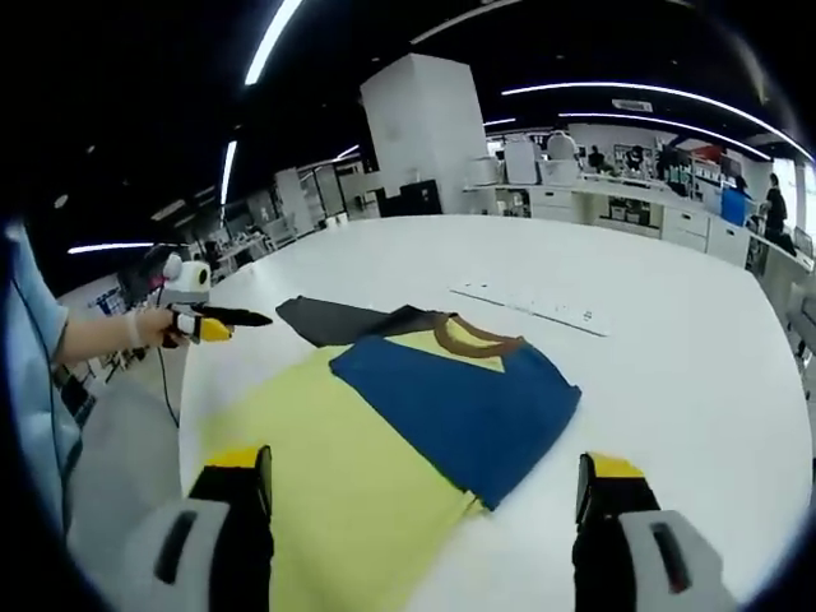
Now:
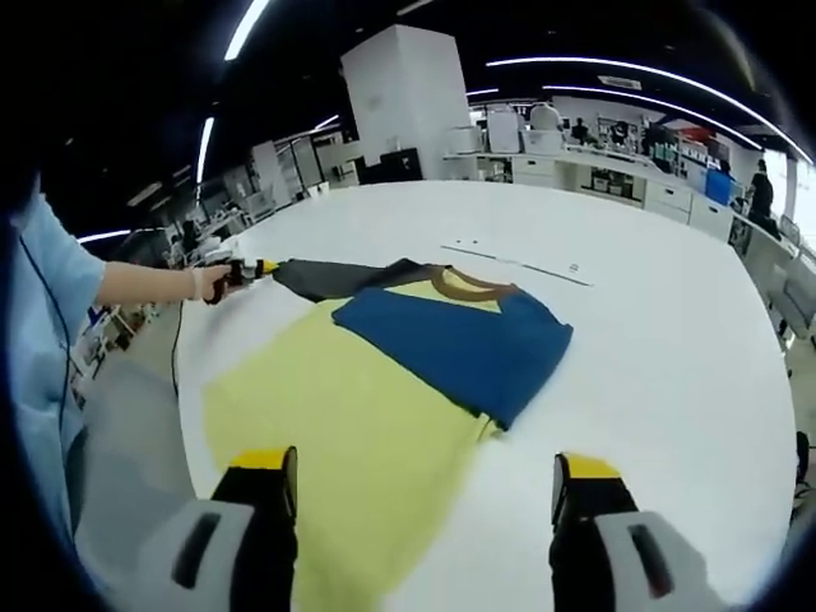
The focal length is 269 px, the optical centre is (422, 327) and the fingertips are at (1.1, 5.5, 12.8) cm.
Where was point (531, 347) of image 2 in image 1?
[533, 413]
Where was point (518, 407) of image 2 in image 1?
[509, 484]
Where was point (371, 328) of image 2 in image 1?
[367, 382]
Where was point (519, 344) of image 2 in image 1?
[520, 409]
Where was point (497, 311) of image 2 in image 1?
[500, 370]
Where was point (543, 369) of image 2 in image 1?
[544, 439]
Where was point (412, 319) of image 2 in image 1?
[409, 375]
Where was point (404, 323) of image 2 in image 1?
[401, 379]
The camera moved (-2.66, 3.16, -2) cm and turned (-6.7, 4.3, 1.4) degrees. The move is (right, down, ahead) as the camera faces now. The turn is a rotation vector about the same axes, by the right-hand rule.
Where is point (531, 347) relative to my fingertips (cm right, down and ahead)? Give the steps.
In image 1: (533, 413)
Lens distortion: too large to triangulate
Depth by eye ≈ 27.2 cm
Right of the camera ≈ 11.7 cm
Down from the camera ≈ 2.2 cm
From the fingertips = (right, down, depth) − fingertips = (11.7, 2.2, 27.2) − (1.1, 5.5, 12.8) = (10.6, -3.3, 14.4) cm
Between the fingers? no
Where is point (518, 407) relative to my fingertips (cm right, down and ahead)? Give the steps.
In image 1: (509, 484)
Lens distortion: too large to triangulate
Depth by eye ≈ 21.8 cm
Right of the camera ≈ 8.4 cm
Down from the camera ≈ 7.0 cm
From the fingertips = (right, down, depth) − fingertips = (8.4, 7.0, 21.8) − (1.1, 5.5, 12.8) = (7.3, 1.5, 9.0) cm
Between the fingers? no
